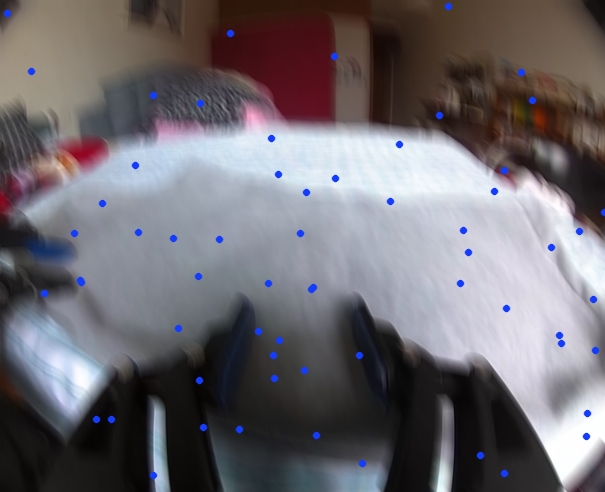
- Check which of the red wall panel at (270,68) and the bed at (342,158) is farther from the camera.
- The red wall panel sits farther back.
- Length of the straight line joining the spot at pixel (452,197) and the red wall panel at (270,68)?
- ~351.4 centimetres
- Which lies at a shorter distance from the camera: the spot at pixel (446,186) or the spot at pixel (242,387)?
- The spot at pixel (242,387) sits closer.
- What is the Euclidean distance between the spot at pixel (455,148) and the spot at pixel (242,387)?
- It's about 75.2 centimetres.
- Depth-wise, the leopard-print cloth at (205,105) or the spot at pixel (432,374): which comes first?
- Should be the spot at pixel (432,374).
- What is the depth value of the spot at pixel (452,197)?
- Approximately 31.7 centimetres.
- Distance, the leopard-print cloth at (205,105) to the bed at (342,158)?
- Straight line: 86.4 centimetres.
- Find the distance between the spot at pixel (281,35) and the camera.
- Looks like 251.0 centimetres.
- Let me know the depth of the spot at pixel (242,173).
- It's 41.6 centimetres away.
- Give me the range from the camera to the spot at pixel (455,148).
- Maybe 57.4 centimetres.
